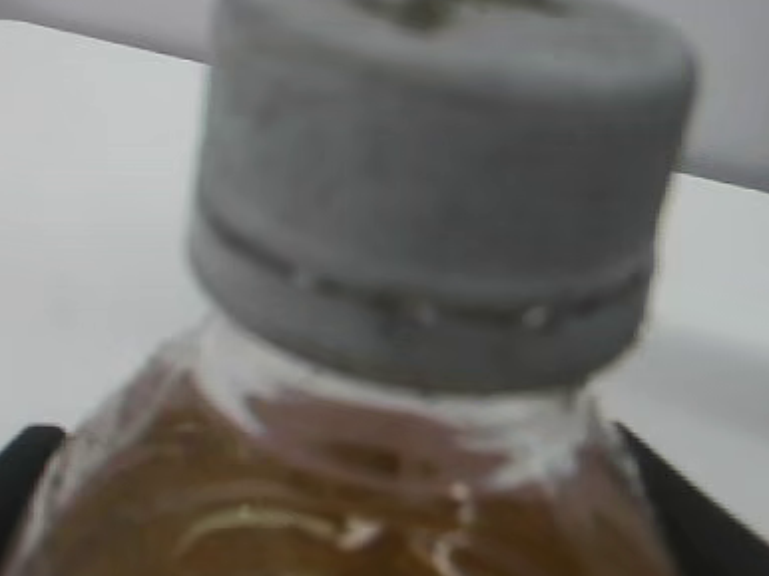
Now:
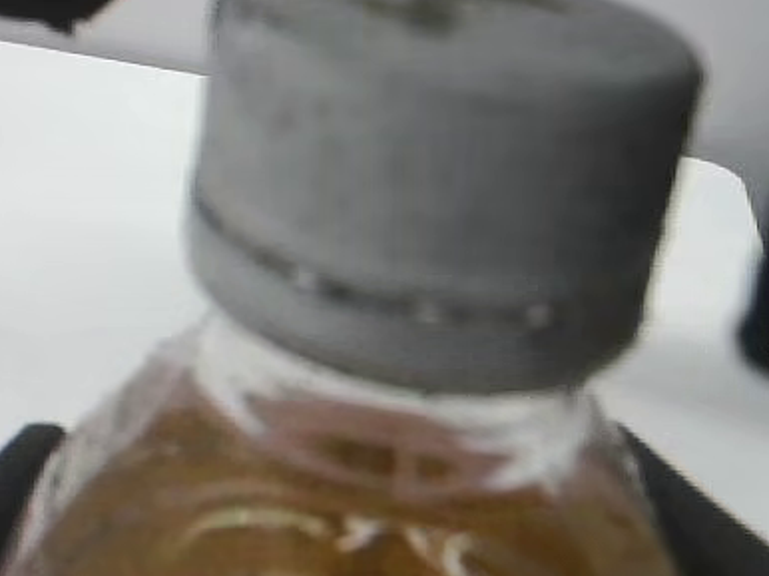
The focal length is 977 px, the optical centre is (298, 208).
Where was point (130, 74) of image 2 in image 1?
[193, 72]
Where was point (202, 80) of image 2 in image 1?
hidden
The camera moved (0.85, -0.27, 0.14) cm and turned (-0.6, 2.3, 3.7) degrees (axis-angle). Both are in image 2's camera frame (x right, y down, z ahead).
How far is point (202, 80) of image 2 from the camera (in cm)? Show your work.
Same point in image 1: hidden, so can't triangulate
Depth ≈ 56.9 cm
